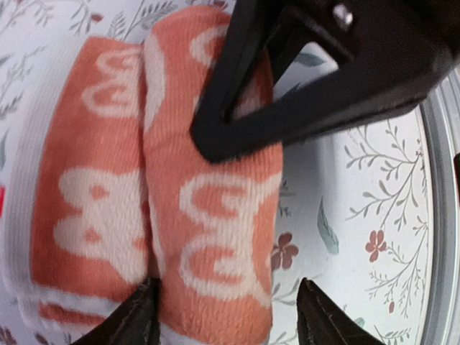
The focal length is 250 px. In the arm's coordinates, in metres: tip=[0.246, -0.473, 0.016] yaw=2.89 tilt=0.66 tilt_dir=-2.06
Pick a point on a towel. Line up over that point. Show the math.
Towel: pixel (213, 212)
Spot straight below the gripper: (229, 293)
Error right in the picture ≈ -0.010 m
Error up in the picture ≈ 0.035 m
Picture right, in the arm's axes = (cos(yaw), sin(yaw)) = (cos(2.89), sin(2.89)) = (-0.969, 0.249)
Picture up, in the arm's axes = (-sin(yaw), cos(yaw)) = (-0.249, -0.969)
Move = error right * picture right + error up * picture up = -0.010 * (-0.969, 0.249) + 0.035 * (-0.249, -0.969) = (0.001, -0.036) m
New position = tip + move = (0.246, -0.473) + (0.001, -0.036) = (0.247, -0.509) m
Distance to move = sqrt(0.001^2 + (-0.036)^2) = 0.036 m
Lined up before moving (within 0.02 m)? 0.036 >= 0.02, so no
